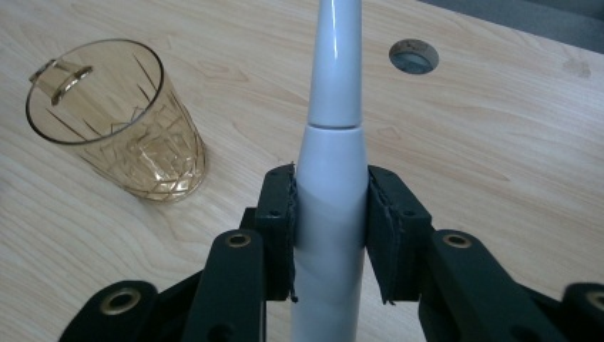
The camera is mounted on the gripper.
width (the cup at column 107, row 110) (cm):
6.4
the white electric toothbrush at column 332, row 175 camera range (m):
0.086
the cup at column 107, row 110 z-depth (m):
0.227
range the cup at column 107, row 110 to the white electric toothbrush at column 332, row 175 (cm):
21.2
